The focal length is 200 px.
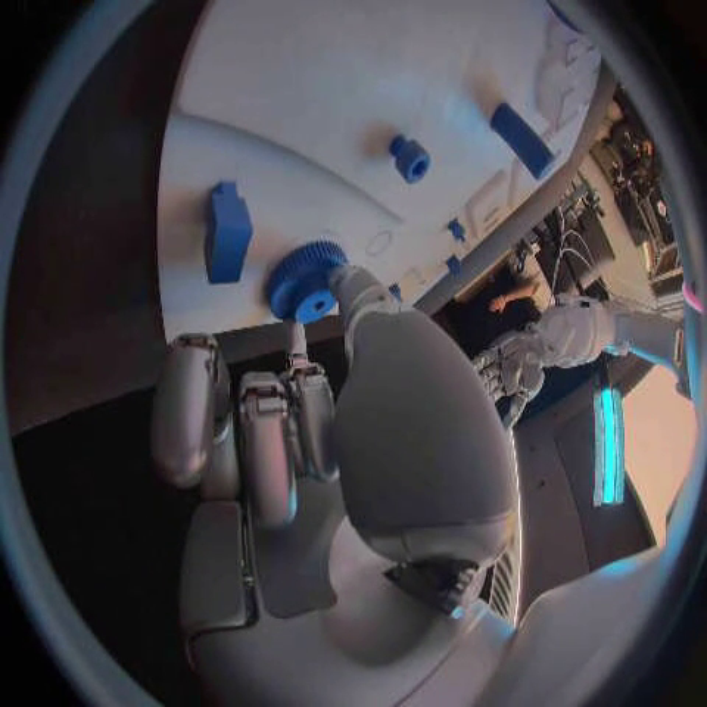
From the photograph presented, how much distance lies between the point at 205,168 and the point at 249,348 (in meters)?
0.156

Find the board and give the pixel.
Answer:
(324, 89)

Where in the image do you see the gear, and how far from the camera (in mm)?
[302,285], 118 mm

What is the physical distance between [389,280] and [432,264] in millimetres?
84

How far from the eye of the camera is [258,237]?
3.54 inches

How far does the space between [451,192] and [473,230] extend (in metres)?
0.128

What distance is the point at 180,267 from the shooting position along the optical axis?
0.074 metres

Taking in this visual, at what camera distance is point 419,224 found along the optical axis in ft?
0.509

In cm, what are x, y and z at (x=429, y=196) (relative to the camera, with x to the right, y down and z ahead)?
(6.0, -9.2, 12.3)

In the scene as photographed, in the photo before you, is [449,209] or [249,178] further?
[449,209]

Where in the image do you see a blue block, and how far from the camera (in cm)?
[224,231], 5.2 cm

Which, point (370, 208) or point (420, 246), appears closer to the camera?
point (370, 208)

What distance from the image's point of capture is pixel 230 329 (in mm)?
138

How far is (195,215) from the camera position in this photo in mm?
62

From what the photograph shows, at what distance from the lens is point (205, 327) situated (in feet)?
0.390

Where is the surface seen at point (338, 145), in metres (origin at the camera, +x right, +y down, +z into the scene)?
(-0.004, -0.065, 0.062)

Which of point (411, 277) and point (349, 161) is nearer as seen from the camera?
point (349, 161)

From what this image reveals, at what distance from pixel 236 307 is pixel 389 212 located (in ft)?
0.388

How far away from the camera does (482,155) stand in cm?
10.0

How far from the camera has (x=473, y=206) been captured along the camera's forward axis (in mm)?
159
